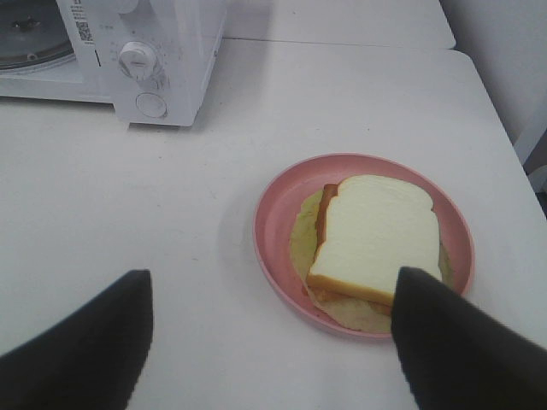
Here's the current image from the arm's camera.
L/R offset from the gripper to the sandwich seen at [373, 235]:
95 mm to the right
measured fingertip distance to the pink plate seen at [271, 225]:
319 mm
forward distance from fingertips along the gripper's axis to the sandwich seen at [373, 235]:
241 mm
